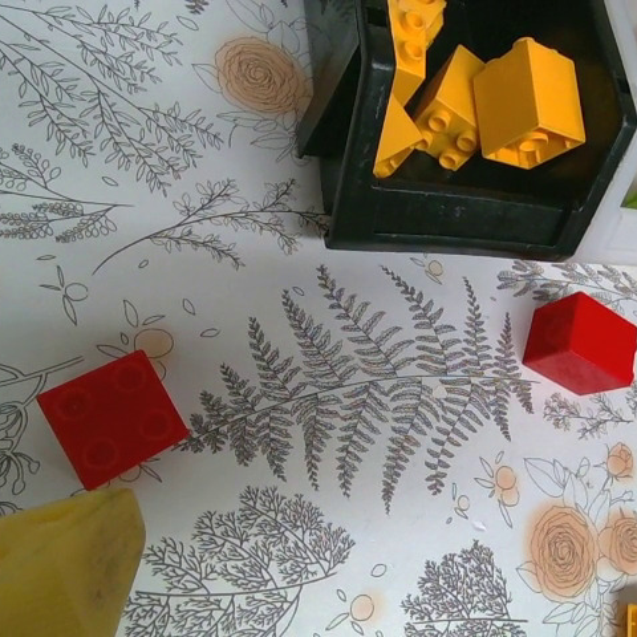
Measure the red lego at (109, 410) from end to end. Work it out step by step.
Actual size ≈ 3.1 cm
Opposite edges: (88, 373), (139, 464)
Size in pixels = √((139 - 88)² + (464 - 373)²) = 104 px
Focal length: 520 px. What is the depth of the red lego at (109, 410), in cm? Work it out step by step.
Depth = focal length × actual size / size in pixels = 520 × 3.1 / 104 = 15.5 cm
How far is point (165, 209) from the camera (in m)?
0.196
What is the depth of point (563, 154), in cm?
23.1
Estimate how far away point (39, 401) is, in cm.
14.6
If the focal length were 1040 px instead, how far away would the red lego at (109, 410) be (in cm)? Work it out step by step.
Depth = focal length × actual size / size in pixels = 1040 × 3.1 / 104 = 31.0 cm
